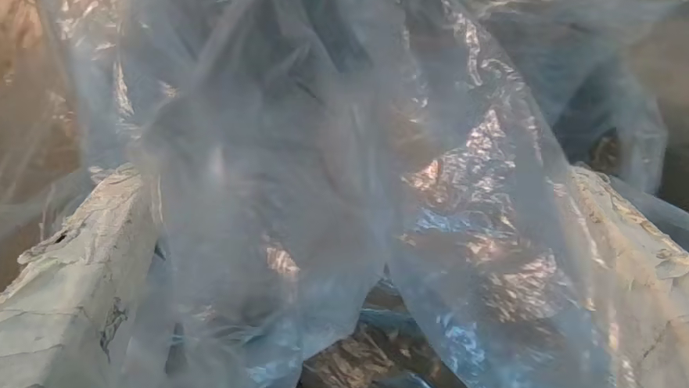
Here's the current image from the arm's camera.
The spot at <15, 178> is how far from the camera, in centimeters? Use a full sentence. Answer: Seen from the camera, the spot at <15, 178> lies at a depth of 51.5 centimeters.
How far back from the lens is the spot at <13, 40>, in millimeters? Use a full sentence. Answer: The spot at <13, 40> lies at roughly 501 millimeters from the camera.
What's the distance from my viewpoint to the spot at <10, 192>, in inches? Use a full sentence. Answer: The estimated depth of the spot at <10, 192> from the camera is 20.3 inches.
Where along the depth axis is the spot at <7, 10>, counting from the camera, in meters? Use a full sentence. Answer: The estimated depth of the spot at <7, 10> from the camera is 0.498 meters.
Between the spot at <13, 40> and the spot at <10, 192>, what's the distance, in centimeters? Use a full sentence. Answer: The direct distance between the spot at <13, 40> and the spot at <10, 192> works out to 15.7 centimeters.
